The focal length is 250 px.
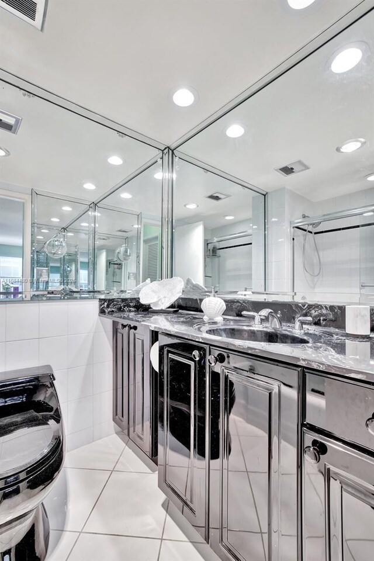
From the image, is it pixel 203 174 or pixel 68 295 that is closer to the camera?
pixel 68 295

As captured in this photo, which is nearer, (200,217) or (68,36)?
(68,36)

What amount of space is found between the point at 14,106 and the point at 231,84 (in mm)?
1351

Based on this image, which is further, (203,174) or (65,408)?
(203,174)

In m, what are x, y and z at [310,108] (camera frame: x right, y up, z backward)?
(0.70, 0.97, -1.43)

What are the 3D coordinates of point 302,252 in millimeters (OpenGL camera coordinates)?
(659, 158, -1443)

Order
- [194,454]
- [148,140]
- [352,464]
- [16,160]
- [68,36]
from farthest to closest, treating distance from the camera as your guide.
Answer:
[148,140] > [16,160] > [68,36] > [194,454] > [352,464]

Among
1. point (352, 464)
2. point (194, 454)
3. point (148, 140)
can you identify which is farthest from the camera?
point (148, 140)

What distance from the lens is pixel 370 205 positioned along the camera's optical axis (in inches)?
47.5

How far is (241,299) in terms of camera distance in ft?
5.49

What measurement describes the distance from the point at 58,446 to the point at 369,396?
3.46 feet

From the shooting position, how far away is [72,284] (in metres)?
1.79

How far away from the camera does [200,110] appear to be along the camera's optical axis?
5.59 feet

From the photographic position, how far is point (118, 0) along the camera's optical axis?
1.08 metres

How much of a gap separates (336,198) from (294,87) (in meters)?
0.71

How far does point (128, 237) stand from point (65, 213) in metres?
0.56

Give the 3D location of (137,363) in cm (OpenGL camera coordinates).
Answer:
(-30, -50, -152)

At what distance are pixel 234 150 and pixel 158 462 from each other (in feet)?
6.55

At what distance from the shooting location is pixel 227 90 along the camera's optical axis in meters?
1.56

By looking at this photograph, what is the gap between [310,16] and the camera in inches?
45.3

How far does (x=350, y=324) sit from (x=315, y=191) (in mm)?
766

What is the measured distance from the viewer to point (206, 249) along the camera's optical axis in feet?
6.77

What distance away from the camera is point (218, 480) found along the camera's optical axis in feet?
3.03
